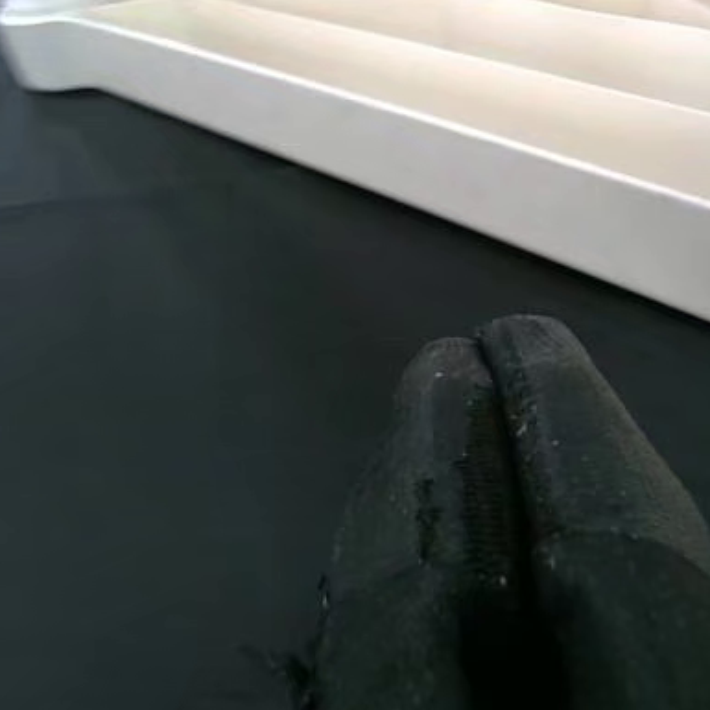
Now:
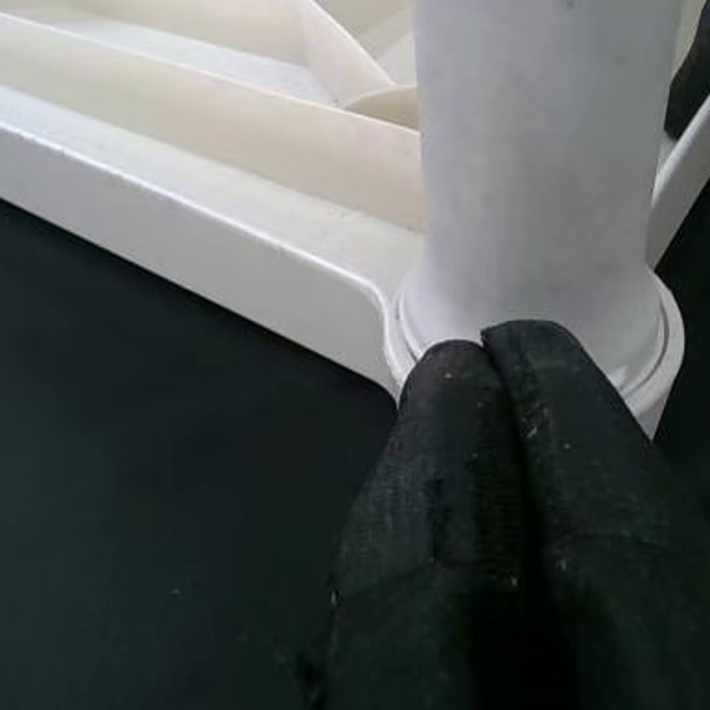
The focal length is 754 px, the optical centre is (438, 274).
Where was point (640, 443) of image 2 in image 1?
on the gripper
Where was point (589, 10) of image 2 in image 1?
out of view
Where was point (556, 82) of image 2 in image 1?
out of view
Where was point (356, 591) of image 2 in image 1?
on the gripper
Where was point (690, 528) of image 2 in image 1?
on the gripper
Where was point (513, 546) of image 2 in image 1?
on the gripper
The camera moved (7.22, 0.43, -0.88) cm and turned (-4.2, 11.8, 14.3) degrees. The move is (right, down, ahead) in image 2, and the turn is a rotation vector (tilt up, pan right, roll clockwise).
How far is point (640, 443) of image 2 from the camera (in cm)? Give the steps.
Same point in image 1: it moves with the camera, so can't triangulate
Depth by eye ≈ 6.9 cm
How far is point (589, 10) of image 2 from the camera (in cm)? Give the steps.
Same point in image 1: out of view, so can't triangulate
Depth by eye ≈ 8.9 cm
